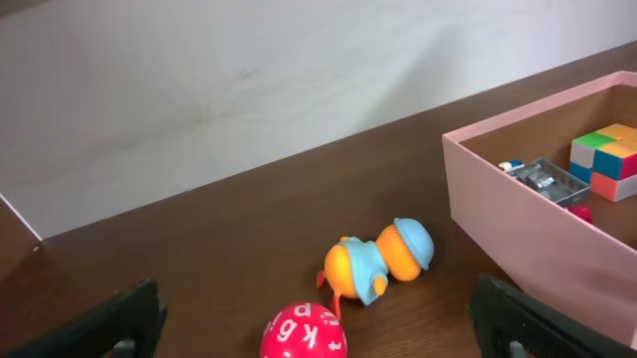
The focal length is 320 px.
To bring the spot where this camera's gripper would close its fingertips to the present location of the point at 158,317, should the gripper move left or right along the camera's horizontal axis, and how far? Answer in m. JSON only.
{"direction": "left", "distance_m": 0.046}

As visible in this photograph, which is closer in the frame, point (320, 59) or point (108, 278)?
point (108, 278)

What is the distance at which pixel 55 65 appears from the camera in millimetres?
515

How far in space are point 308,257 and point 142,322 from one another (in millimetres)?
294

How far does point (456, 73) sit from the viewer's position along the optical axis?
607mm

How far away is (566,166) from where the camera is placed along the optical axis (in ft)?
1.140

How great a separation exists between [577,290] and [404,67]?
481mm

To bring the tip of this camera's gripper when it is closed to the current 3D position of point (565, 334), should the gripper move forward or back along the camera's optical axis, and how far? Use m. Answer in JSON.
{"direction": "back", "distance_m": 0.035}

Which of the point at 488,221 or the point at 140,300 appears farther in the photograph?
the point at 488,221

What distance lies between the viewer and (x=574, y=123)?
324 millimetres

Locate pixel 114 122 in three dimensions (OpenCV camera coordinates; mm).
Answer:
(-362, -101, 566)

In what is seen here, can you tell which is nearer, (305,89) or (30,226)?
(305,89)

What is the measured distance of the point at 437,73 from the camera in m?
0.603

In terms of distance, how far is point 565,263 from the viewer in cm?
19.7

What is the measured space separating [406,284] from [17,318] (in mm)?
519

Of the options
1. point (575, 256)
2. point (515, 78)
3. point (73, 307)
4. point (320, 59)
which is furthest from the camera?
point (515, 78)

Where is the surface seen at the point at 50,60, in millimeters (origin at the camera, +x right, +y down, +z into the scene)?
(-431, -191, 511)

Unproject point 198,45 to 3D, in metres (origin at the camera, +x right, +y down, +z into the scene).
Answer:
(-0.200, -0.222, 0.529)

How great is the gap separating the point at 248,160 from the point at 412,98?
0.338 meters

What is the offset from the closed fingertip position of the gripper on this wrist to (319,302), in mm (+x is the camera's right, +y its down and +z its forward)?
(1, 85, 216)

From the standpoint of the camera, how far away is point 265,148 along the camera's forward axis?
0.624 m

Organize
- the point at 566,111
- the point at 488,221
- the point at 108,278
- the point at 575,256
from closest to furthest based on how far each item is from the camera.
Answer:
the point at 575,256 → the point at 488,221 → the point at 566,111 → the point at 108,278

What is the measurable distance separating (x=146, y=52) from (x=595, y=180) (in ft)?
2.064

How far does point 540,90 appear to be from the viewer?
1.829 feet

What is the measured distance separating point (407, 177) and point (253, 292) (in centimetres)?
25.2

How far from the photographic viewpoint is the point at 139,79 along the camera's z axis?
540 mm

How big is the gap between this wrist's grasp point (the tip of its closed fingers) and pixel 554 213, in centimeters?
17.3
